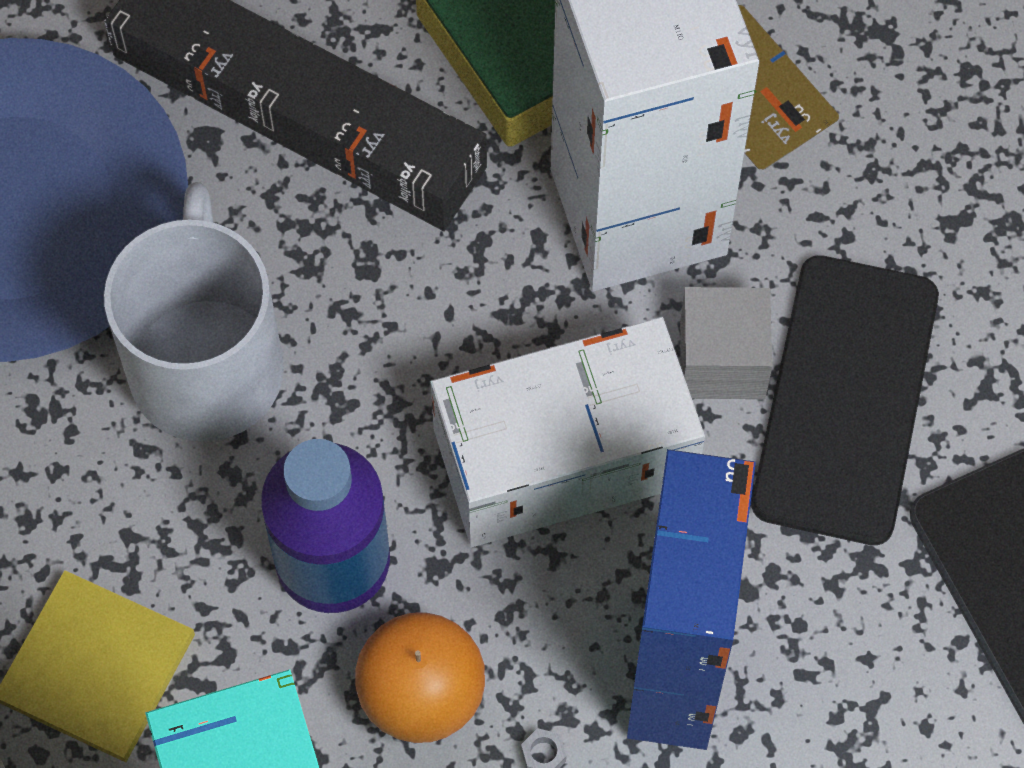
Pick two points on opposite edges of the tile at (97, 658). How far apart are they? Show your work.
Real size ~ 7.1 cm
Endpoints: (61, 731), (127, 599)
Size in the image = sqrt((127 - 61)**2 + (731 - 599)**2) = 148 px
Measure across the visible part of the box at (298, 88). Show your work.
Real size ~ 5.6 cm
Endpoints: (271, 139), (320, 47)
Size in the image = sqrt((320 - 271)**2 + (139 - 47)**2) = 104 px
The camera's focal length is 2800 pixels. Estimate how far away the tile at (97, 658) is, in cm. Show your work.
Depth = focal length * real size / size in the image = 2800 * 7.1 / 148 = 134.3 cm
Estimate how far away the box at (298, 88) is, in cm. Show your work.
Depth = focal length * real size / size in the image = 2800 * 5.6 / 104 = 150.8 cm
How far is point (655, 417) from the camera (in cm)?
133.4
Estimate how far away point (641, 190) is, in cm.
133.9
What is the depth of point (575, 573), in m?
1.372
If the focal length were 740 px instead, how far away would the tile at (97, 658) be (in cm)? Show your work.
Depth = focal length * real size / size in the image = 740 * 7.1 / 148 = 35.5 cm
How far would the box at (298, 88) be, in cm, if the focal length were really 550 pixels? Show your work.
Depth = focal length * real size / size in the image = 550 * 5.6 / 104 = 29.6 cm
